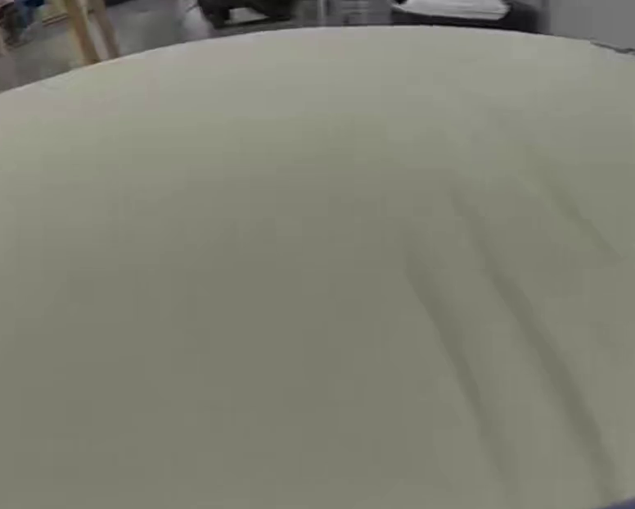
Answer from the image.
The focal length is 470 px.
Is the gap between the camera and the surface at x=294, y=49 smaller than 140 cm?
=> Yes
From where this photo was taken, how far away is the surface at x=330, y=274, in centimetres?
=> Approximately 21.7 cm
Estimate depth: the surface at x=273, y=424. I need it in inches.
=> Approximately 6.0 in
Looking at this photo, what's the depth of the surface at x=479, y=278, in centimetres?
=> Approximately 21.4 cm
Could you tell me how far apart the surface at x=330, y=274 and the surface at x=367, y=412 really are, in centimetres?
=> Approximately 7.6 cm
